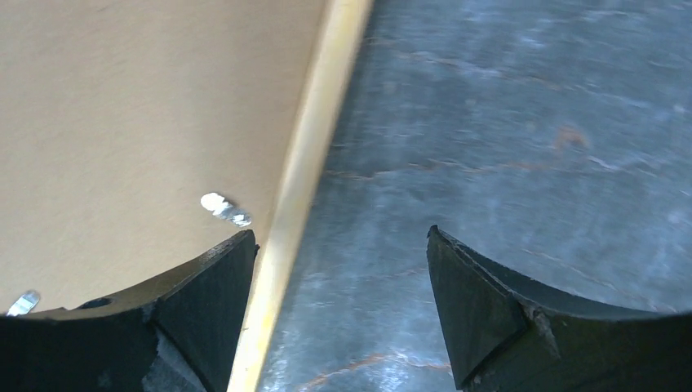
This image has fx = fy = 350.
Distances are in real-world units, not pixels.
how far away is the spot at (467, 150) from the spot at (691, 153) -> About 115 mm apart.
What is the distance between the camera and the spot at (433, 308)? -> Maybe 203 mm.
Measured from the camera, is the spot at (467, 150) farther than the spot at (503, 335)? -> yes
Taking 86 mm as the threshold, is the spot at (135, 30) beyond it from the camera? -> yes
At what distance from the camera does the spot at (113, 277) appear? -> Close to 182 mm.
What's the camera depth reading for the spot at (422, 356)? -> Depth: 214 mm.
